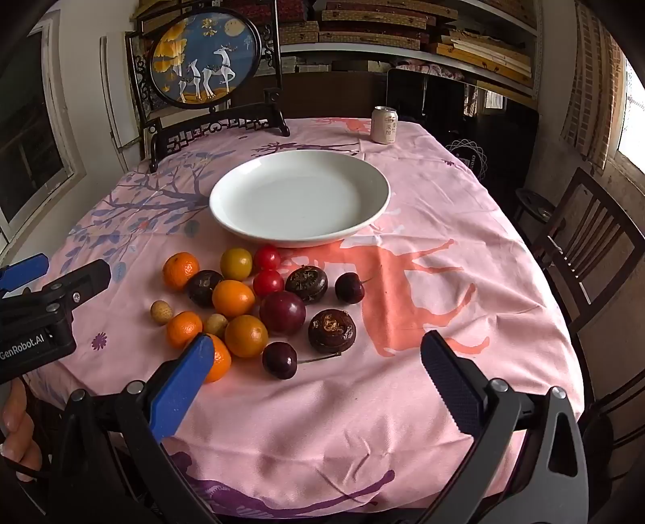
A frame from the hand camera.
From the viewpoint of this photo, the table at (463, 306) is 223 mm away.
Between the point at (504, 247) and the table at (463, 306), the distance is 136 mm.
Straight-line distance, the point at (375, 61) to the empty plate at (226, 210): 1311 mm.
